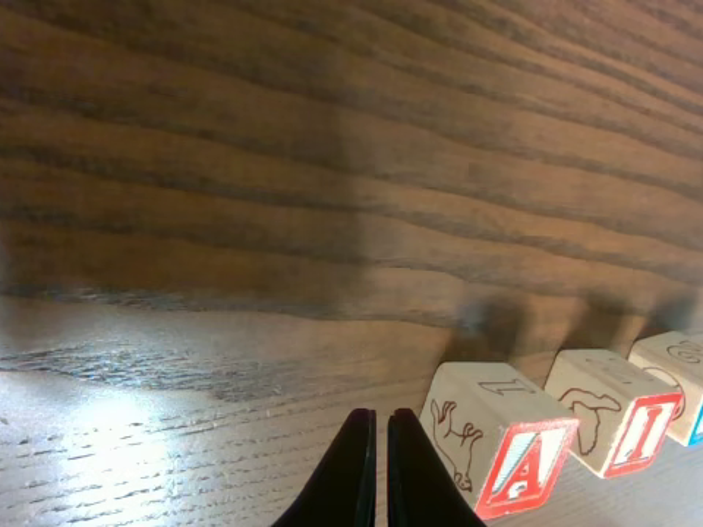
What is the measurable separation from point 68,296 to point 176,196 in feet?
0.087

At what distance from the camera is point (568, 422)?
0.410 feet

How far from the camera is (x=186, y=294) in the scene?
0.099 m

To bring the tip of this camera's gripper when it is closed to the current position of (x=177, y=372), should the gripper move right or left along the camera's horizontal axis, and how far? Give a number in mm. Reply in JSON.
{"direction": "left", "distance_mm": 42}

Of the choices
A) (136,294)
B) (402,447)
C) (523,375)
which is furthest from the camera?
(523,375)

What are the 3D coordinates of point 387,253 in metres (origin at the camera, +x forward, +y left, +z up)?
(0.117, -0.009, 0.002)

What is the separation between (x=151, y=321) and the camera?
3.85 inches

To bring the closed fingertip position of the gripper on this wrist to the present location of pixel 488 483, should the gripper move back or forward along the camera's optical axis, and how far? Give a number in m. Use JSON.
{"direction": "forward", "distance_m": 0.023}

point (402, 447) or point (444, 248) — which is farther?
point (444, 248)

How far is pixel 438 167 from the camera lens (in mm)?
115

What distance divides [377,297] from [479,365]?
0.148 ft

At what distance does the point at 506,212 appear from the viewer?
0.130m

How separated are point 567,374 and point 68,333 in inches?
5.71

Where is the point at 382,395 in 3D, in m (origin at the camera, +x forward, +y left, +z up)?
(0.133, -0.009, -0.037)

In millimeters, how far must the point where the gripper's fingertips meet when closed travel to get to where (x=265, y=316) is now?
35

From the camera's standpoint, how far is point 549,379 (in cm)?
16.3

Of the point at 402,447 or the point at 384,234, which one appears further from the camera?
the point at 384,234

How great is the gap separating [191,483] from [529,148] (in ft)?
0.396

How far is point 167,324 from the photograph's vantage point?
99 millimetres

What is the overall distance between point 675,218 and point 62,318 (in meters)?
0.192

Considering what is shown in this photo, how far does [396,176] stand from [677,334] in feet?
0.523

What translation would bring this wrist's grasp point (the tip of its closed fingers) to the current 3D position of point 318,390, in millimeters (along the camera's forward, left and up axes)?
(27, 13, 2)

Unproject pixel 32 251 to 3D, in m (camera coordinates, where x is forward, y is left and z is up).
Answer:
(0.085, 0.055, 0.002)

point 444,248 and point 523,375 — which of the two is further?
point 523,375

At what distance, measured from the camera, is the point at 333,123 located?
3.94 inches

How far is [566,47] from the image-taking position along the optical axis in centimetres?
12.0

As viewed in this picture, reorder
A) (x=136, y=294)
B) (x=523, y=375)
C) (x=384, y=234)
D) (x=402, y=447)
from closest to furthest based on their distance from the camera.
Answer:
(x=402, y=447) → (x=136, y=294) → (x=384, y=234) → (x=523, y=375)
